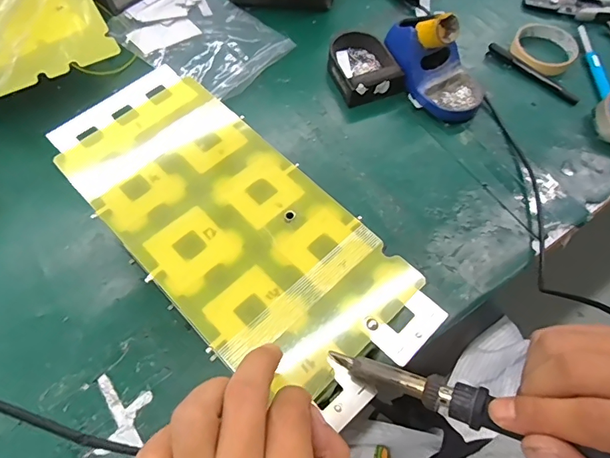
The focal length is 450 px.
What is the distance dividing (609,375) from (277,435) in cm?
16.2

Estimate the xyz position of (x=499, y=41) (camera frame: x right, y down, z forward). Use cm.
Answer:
(26.9, -25.9, 61.7)

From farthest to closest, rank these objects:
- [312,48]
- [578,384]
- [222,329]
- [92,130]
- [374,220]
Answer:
1. [312,48]
2. [374,220]
3. [92,130]
4. [222,329]
5. [578,384]

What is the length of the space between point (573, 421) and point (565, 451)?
0.049ft

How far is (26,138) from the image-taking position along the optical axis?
0.553 meters

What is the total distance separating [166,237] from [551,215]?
1.363ft

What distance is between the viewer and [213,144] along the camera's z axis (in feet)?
1.208

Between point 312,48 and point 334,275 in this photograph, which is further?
point 312,48

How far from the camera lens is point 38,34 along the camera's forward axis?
491 mm

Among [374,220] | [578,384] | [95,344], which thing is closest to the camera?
[578,384]

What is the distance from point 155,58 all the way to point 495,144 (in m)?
0.440

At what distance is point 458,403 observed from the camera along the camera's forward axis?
0.793 feet

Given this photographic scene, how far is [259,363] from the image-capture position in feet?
0.718

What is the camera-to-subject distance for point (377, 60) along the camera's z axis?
0.596m

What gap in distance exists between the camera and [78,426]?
1.298ft

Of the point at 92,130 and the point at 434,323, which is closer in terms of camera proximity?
the point at 434,323

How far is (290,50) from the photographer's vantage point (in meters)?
0.604

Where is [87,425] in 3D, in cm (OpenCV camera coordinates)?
(-19.2, 17.4, 39.5)

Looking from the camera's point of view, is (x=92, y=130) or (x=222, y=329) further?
(x=92, y=130)

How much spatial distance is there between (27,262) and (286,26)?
443 mm

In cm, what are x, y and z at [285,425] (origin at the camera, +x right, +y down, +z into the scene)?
(-0.9, 8.8, 20.2)

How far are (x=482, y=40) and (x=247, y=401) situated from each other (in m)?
0.607

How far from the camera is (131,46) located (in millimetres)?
599
